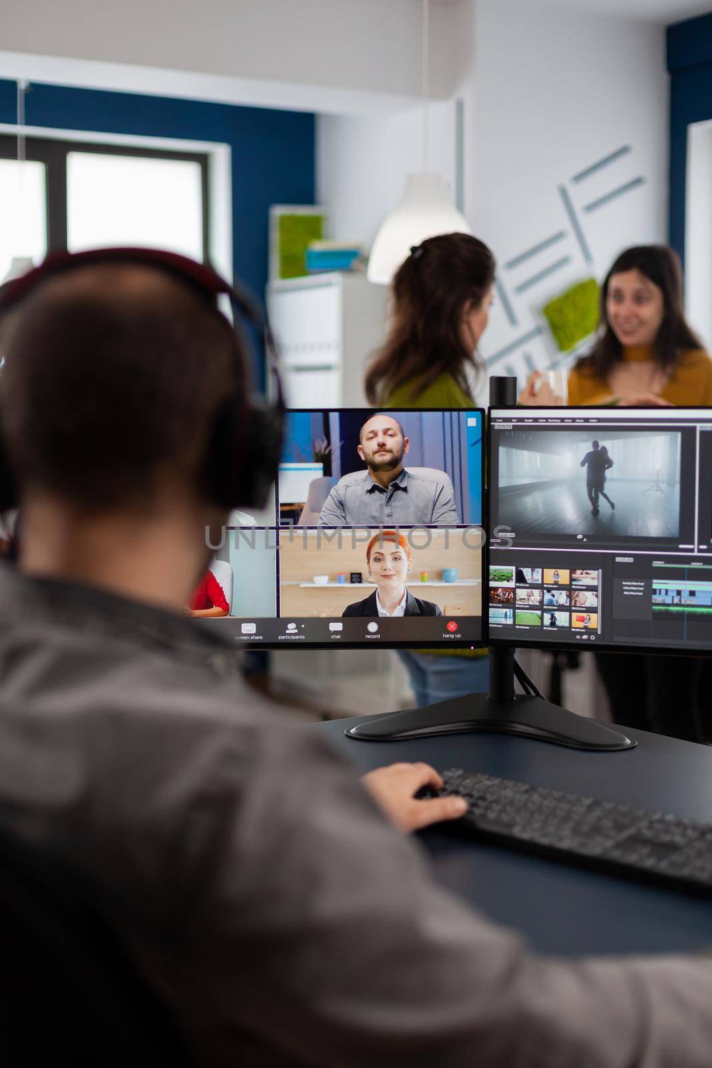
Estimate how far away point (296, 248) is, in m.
5.20
